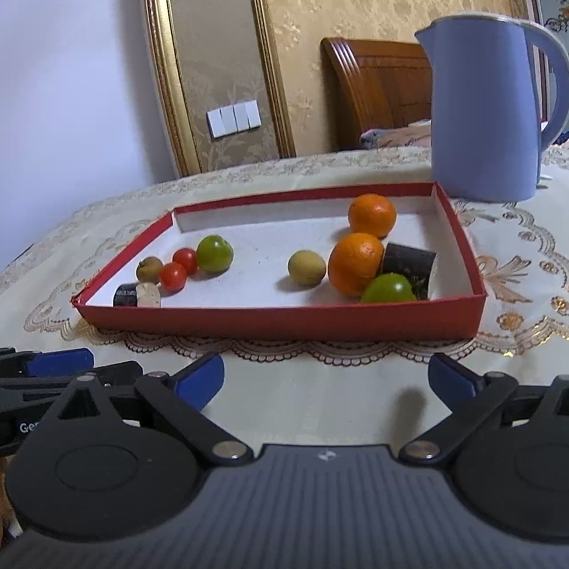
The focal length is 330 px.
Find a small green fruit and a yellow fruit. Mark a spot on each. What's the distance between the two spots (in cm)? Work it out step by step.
Small green fruit: pixel (387, 290), depth ≈ 19.2 cm
Yellow fruit: pixel (307, 267), depth ≈ 24.6 cm
Offset across the image ≈ 5.3 cm
Depth offset = 24.6 - 19.2 = 5.4 cm
Straight-line distance = √(offset across the image² + depth offset²) = √(5.3² + 5.4²) = 7.6 cm
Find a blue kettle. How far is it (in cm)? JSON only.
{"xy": [490, 111], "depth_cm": 30.8}
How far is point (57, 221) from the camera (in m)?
0.78
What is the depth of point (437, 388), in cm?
12.0
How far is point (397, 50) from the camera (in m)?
1.19
